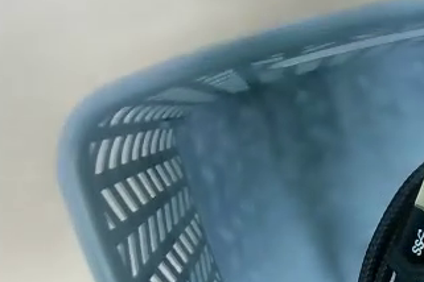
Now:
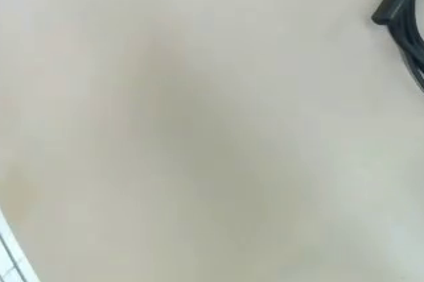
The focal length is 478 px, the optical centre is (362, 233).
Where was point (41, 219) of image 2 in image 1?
out of view
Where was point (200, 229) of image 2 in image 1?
out of view
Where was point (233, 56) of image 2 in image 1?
out of view
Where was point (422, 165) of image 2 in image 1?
out of view
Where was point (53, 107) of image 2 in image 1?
out of view
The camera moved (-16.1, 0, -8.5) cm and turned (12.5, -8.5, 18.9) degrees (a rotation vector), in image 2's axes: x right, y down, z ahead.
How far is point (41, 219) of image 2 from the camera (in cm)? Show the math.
In image 1: out of view, so can't triangulate
Depth ~ 31.3 cm
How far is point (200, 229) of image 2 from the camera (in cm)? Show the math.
In image 1: out of view, so can't triangulate
Depth ~ 32.5 cm
